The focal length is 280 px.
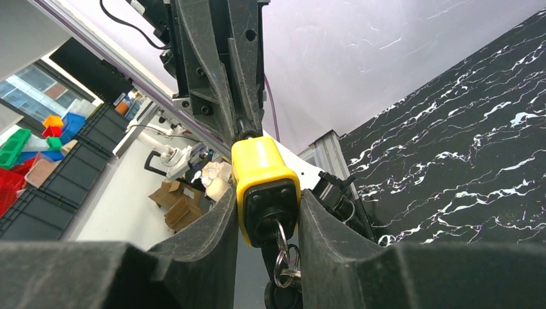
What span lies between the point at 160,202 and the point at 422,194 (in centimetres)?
257.1

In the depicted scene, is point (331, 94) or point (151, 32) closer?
point (151, 32)

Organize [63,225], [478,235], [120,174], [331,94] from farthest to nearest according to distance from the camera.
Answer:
[120,174]
[63,225]
[331,94]
[478,235]

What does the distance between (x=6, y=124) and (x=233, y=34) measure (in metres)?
2.990

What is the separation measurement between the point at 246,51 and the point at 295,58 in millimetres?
602

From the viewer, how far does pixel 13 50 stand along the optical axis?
262.6cm

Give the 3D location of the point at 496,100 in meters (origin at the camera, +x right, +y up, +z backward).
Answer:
(0.483, 0.123, -0.599)

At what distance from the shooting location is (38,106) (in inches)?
100.84

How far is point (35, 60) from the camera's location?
2.774 meters

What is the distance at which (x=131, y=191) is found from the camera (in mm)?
2560

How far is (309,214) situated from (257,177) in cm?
2.7

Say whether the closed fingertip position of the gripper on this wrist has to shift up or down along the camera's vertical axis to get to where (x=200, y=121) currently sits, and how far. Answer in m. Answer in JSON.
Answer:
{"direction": "up", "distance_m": 0.046}

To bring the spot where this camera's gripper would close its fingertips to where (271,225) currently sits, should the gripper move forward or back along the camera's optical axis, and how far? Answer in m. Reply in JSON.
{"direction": "back", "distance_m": 0.026}

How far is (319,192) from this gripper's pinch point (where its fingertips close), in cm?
44.7

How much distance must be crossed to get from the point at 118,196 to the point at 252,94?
8.710 feet

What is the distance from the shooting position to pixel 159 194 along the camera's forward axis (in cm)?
268.4

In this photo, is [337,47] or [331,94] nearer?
[337,47]

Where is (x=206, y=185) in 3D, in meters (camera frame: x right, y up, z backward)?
(-0.232, -0.098, -0.967)

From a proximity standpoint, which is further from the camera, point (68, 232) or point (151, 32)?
point (68, 232)

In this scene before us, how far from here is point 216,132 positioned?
8.59 inches

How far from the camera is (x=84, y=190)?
2.186 m

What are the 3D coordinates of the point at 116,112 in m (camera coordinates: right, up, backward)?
(-1.636, 0.470, -2.897)

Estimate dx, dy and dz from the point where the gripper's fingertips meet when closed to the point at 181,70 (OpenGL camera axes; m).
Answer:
(-0.067, 0.088, -0.076)

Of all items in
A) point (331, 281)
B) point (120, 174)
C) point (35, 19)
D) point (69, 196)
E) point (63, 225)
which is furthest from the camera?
point (35, 19)

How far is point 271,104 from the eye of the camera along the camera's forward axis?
0.837m

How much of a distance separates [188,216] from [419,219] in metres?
2.393

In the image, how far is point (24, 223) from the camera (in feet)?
5.768
